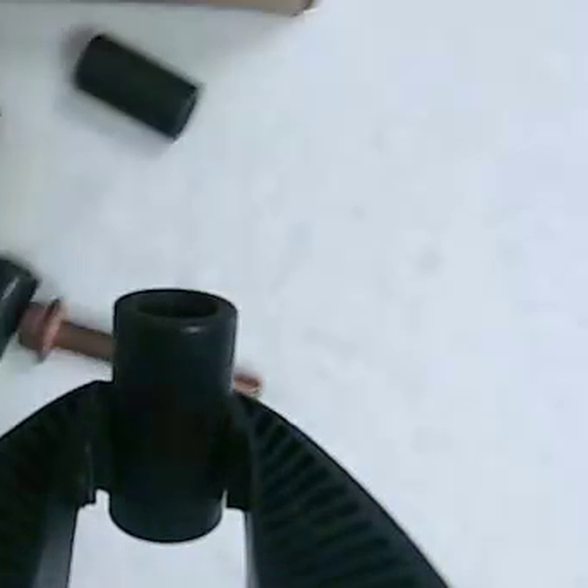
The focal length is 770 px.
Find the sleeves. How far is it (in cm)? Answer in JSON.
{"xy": [136, 86], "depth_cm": 21.7}
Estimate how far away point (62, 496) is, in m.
0.11
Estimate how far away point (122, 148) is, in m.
0.23
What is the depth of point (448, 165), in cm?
22.8
